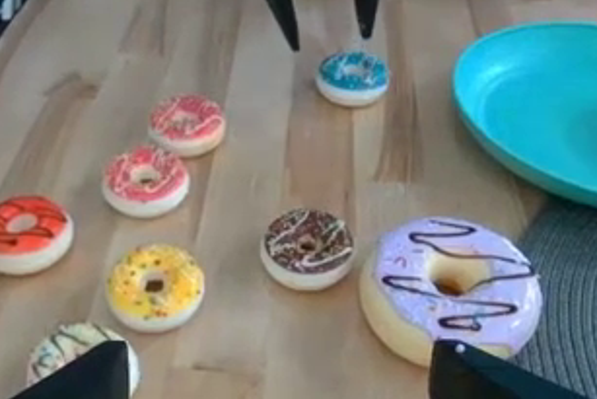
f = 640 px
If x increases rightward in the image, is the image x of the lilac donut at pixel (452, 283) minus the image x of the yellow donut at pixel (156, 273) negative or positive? positive
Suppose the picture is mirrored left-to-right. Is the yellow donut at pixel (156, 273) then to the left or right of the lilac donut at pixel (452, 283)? right
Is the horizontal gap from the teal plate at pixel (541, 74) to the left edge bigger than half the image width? yes
